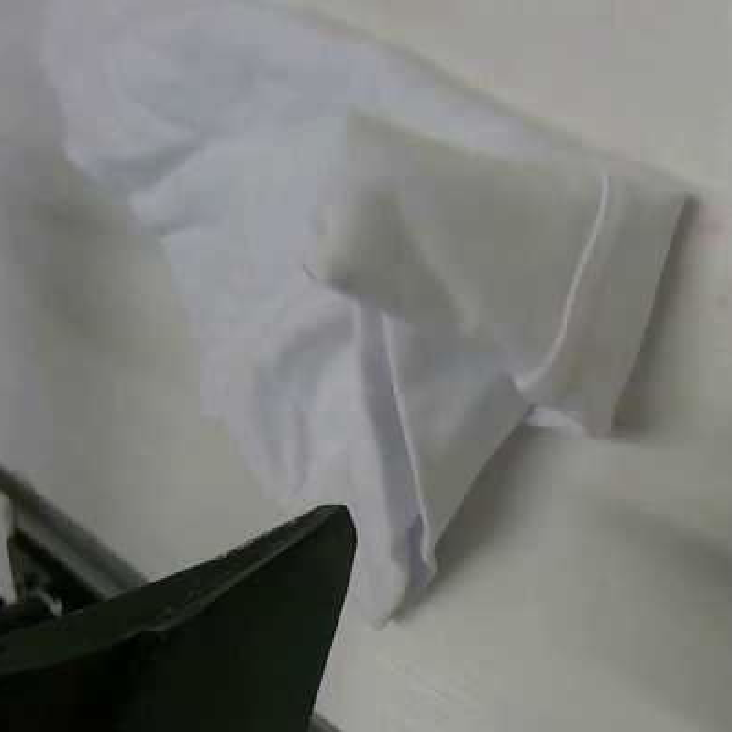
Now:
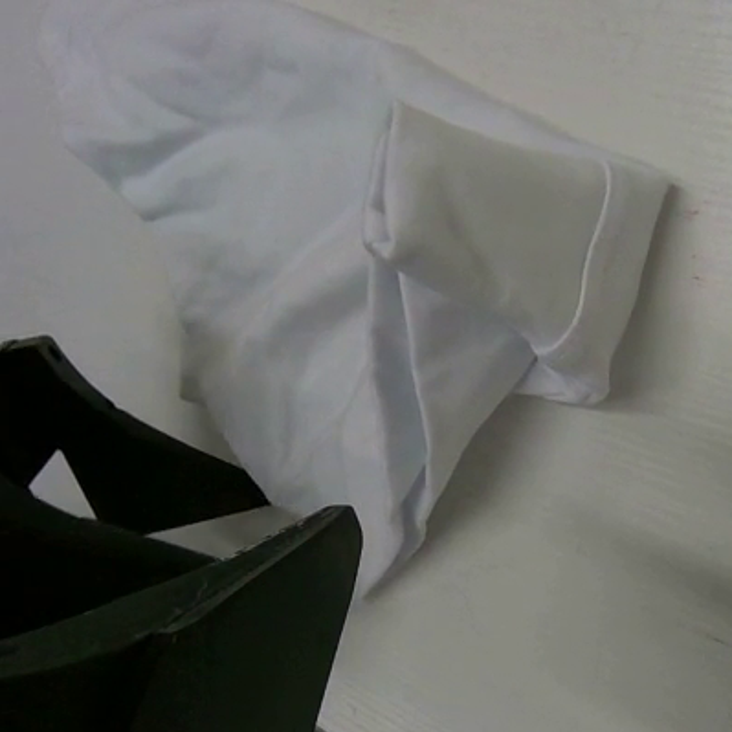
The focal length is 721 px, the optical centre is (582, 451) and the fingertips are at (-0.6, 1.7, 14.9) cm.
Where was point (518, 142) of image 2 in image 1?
[502, 153]
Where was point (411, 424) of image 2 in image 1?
[400, 453]
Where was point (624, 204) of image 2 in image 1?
[622, 221]
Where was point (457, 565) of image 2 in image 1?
[478, 592]
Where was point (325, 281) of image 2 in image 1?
[330, 302]
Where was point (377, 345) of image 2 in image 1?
[366, 371]
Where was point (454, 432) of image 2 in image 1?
[448, 462]
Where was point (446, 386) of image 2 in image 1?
[435, 416]
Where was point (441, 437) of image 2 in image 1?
[429, 466]
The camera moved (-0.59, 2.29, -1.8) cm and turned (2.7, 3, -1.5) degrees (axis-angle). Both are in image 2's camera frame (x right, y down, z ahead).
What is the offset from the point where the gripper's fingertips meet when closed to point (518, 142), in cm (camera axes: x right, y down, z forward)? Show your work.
In image 1: (502, 153)
Lens distortion: small
Corrected for the turn = (502, 153) rotated by (-2.7, -3, 1.5) degrees = (473, 188)
Shift in y = 188 − 142 = 46 px
Pixels from centre = 188 − 451 = -263 px
Depth = (focal length × move down − pixels from centre × move ahead) ÷ shift = (721 × 2.29 − (-263) × (-1.8)) ÷ 46 = (1651.09 − 473.4) ÷ 46 = 1177.69 ÷ 46 = 25.6 cm
Right of the camera = (x − centre x) × depth ÷ focal length = (518 − 582) × 25.6 ÷ 721 = -2.3 cm
Down from the camera = (y − centre y) × depth ÷ focal length = (142 − 451) × 25.6 ÷ 721 = -11.0 cm
Offset = (right, down, depth) − fingertips = (-2.3, -11.0, 25.6) − (-0.6, 1.7, 14.9) = (-1.7, -12.7, 10.7) cm
Between the fingers? no
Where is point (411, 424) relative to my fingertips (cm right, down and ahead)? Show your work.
In image 1: (400, 453)
Lens distortion: small
Corrected for the turn = (400, 453) rotated by (-2.7, -3, 1.5) degrees = (359, 482)
Shift in y = 482 − 424 = 58 px
Pixels from centre = 482 − 451 = 31 px
Depth = (focal length × move down − pixels from centre × move ahead) ÷ shift = (721 × 2.29 − 31 × (-1.8)) ÷ 58 = (1651.09 − (-55.8)) ÷ 58 = 1706.89 ÷ 58 = 29.4 cm
Right of the camera = (x − centre x) × depth ÷ focal length = (411 − 582) × 29.4 ÷ 721 = -7.0 cm
Down from the camera = (y − centre y) × depth ÷ focal length = (424 − 451) × 29.4 ÷ 721 = -1.1 cm
Offset = (right, down, depth) − fingertips = (-7.0, -1.1, 29.4) − (-0.6, 1.7, 14.9) = (-6.4, -2.8, 14.5) cm
Between the fingers? no
